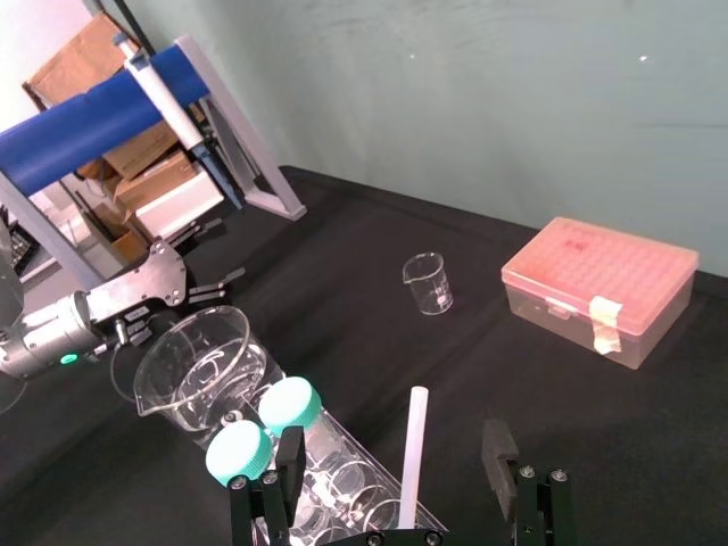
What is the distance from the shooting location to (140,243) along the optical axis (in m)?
2.098

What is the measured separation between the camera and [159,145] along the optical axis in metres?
1.711

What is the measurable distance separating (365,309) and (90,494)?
1.043 ft

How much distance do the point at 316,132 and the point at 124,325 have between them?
97.7 centimetres

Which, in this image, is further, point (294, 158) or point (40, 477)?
point (294, 158)

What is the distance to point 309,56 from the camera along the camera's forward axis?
1.057m

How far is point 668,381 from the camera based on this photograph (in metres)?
0.312

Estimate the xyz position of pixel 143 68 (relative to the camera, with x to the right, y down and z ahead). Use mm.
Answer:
(-267, -252, 528)

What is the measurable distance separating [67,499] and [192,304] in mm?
225

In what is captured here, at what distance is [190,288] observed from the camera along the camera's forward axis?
1.419 ft

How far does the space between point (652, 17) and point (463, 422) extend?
519 millimetres

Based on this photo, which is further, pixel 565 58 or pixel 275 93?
pixel 275 93

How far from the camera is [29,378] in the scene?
16.20 inches

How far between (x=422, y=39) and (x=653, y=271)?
63.0 cm

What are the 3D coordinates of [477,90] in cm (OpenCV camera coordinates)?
(18.7, -32.8, 76.8)

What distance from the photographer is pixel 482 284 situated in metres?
0.447

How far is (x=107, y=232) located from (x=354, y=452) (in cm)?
235.3

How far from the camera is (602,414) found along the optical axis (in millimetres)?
312

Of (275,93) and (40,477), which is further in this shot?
(275,93)

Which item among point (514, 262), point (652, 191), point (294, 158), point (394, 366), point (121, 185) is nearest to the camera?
point (514, 262)

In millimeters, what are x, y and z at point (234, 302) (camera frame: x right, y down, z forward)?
(-173, 28, 581)

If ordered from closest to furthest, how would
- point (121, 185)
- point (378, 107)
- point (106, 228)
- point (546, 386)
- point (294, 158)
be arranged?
point (546, 386), point (378, 107), point (294, 158), point (121, 185), point (106, 228)

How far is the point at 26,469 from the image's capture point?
0.480 m
